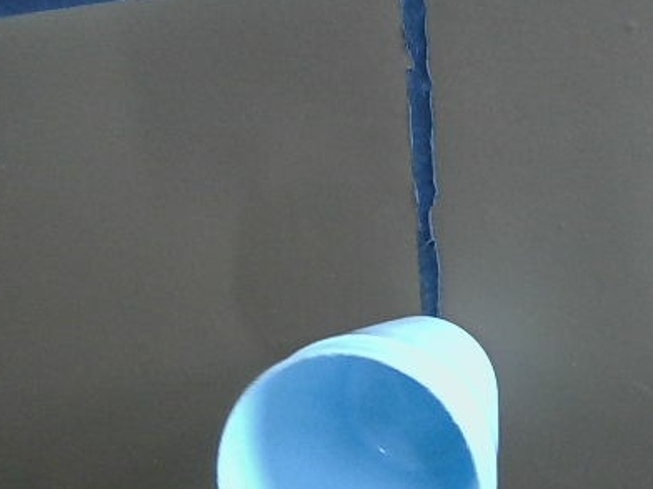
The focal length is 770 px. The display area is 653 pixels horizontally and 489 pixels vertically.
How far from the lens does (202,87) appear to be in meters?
0.326

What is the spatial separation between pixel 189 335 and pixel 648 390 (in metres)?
0.189

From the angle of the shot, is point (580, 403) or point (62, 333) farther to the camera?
point (62, 333)

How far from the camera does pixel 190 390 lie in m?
0.345

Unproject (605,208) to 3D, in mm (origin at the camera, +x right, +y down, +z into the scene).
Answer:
(103, -13, 276)

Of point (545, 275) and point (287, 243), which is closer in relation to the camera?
point (545, 275)

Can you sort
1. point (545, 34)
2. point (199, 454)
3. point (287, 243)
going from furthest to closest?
1. point (199, 454)
2. point (287, 243)
3. point (545, 34)

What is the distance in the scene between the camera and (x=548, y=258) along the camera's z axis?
0.285 m

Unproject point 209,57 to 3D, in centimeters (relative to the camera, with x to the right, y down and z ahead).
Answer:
(-4.9, -7.8, 32.4)

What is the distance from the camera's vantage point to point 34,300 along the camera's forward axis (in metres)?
0.368

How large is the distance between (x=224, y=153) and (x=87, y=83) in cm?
7.2

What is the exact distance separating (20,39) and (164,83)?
0.244 feet

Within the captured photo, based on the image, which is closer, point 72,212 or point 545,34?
point 545,34

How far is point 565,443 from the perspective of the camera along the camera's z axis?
0.956ft

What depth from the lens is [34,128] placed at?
0.357 metres

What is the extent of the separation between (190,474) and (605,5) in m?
0.259

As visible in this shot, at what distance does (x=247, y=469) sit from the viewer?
26.9 cm

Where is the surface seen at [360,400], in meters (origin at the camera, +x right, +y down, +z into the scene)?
(0.013, 0.060, 0.302)

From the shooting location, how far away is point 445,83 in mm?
291

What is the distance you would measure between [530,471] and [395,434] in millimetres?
54

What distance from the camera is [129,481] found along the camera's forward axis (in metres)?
0.361

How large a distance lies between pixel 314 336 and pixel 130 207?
99 mm

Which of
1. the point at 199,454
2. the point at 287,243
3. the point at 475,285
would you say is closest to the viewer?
the point at 475,285
